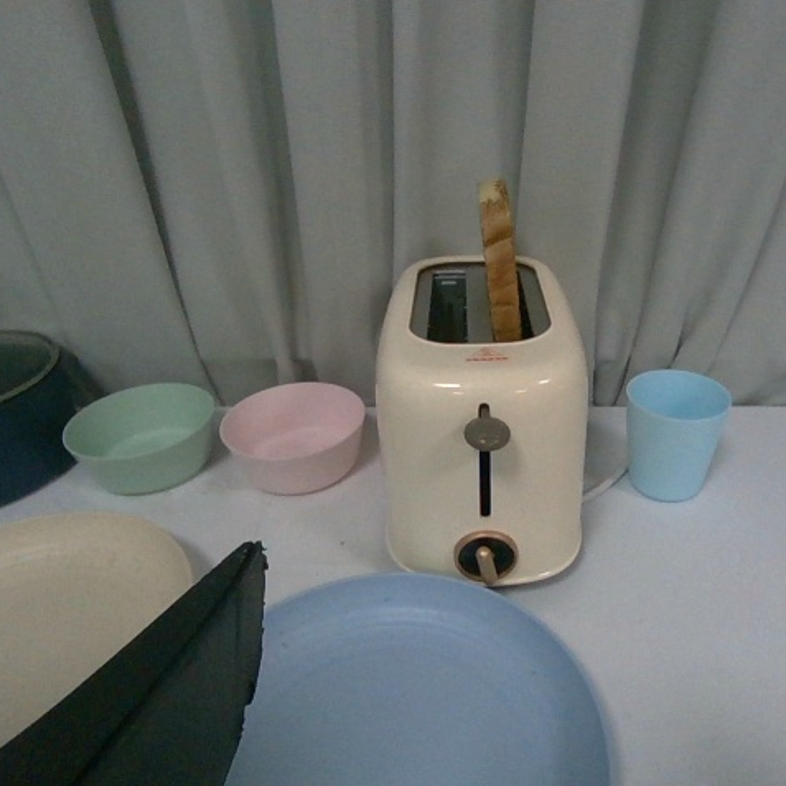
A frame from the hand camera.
axial distance tip to the blue plate near (414, 679): 16.5 cm
gripper-frame up/down to the blue plate near (414, 679): 25.4 cm down
claw tip to the light blue cup near (674, 422) distance: 38.8 cm
the blue plate near (414, 679) horizontal side vs hand: left
